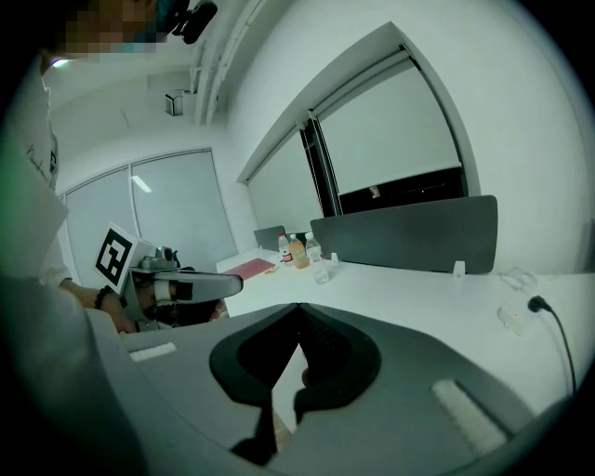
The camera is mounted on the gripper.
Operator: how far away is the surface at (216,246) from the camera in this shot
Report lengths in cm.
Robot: roughly 172.9 cm
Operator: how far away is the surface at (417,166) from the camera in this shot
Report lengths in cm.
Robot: roughly 50.0 cm
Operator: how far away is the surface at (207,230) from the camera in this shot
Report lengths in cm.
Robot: roughly 167.9 cm
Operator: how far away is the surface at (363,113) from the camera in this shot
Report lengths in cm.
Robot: roughly 59.3 cm
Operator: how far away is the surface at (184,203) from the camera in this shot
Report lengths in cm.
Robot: roughly 150.9 cm
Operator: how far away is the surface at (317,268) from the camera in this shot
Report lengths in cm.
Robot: roughly 56.2 cm
